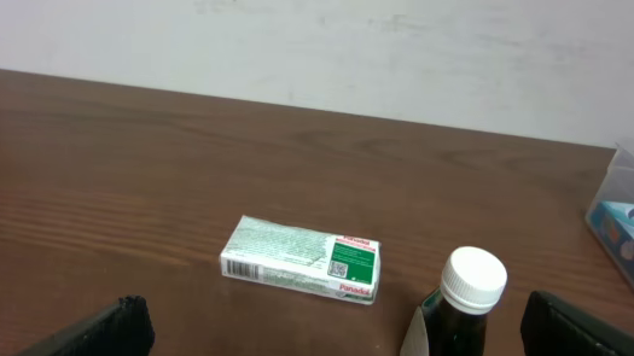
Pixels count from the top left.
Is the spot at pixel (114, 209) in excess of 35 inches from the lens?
no

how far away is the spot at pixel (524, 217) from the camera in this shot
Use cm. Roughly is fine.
I'd estimate 43 centimetres.

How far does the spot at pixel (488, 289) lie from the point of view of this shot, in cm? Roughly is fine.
Its depth is about 19 centimetres.

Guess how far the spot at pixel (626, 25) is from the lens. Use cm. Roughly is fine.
Maybe 52 centimetres.

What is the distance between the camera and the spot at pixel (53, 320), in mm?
That's 271 millimetres.

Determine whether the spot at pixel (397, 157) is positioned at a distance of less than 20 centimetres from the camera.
no

